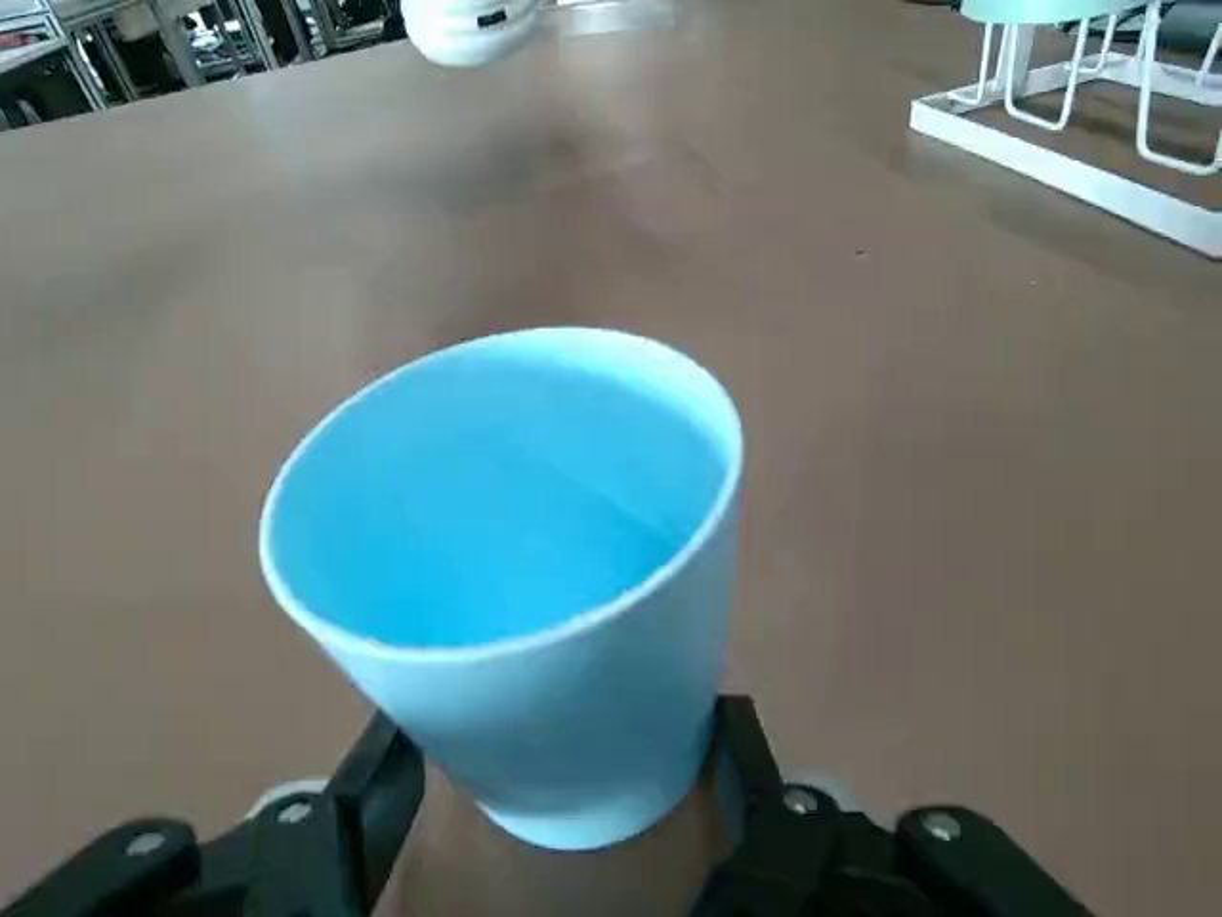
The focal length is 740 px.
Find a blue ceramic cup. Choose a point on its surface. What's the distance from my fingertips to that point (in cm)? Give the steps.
Where the fingertips would meet: at (572, 721), depth ≈ 15.6 cm
Blue ceramic cup: at (499, 533), depth ≈ 15.3 cm
Forward = object depth - fingertip depth = 15.3 - 15.6 = -0.3 cm
Right of the fingertips ≈ -1.5 cm
Down from the fingertips ≈ -4.0 cm
Straight-line distance = √(forward² + right² + down²) = √((-0.3)² + (-1.5)² + (-4.0)²) = 4.3 cm
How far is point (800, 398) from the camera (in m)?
0.255
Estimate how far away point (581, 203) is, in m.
0.431
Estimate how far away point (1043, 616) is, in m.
0.175
